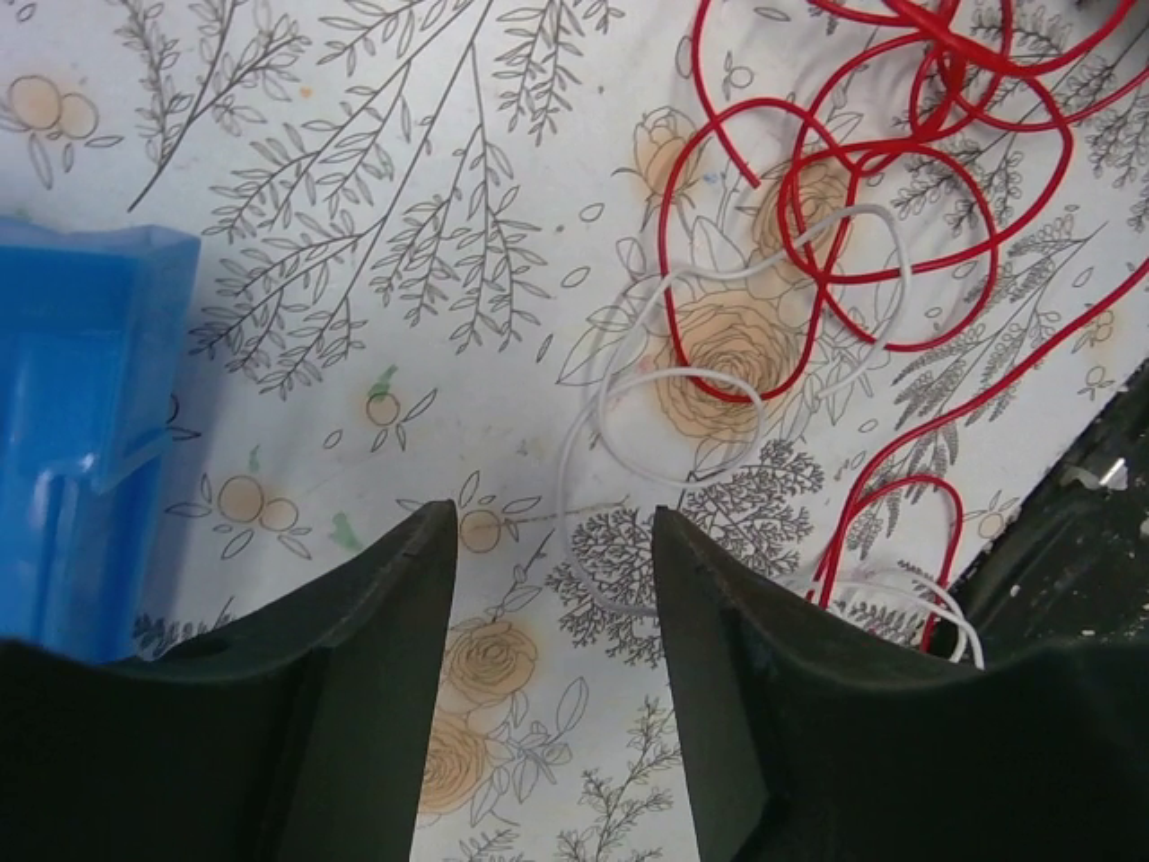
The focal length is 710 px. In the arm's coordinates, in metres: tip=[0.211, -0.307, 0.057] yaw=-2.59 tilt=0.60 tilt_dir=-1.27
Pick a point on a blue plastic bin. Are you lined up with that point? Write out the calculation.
Blue plastic bin: pixel (94, 304)
Spot straight below the gripper: (531, 464)
Gap right in the picture ≈ -0.071 m
Gap up in the picture ≈ 0.050 m
Picture right, in the arm's axes = (cos(yaw), sin(yaw)) = (cos(-2.59), sin(-2.59)) = (-0.852, -0.524)
Picture up, in the arm's axes = (-sin(yaw), cos(yaw)) = (0.524, -0.852)
Move = gap right × picture right + gap up × picture up = -0.071 × (-0.852, -0.524) + 0.050 × (0.524, -0.852) = (0.087, -0.005) m
Goal = tip + move = (0.211, -0.307) + (0.087, -0.005) = (0.298, -0.312) m
Distance to move = √(0.087² + (-0.005)²) = 0.087 m
Lined up (within 0.02 m)? 0.087 ≥ 0.02, so no
